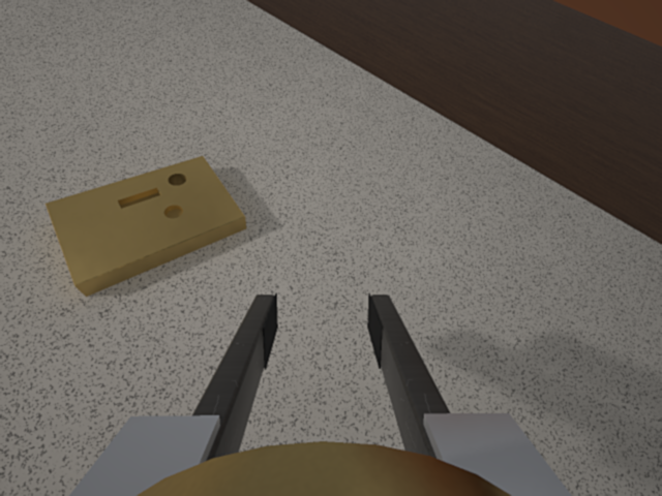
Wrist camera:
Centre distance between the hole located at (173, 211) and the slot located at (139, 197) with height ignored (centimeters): 2.6
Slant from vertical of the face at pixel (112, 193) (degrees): 90
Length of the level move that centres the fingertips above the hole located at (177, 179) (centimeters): 15.5
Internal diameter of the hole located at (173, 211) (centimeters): 1.2
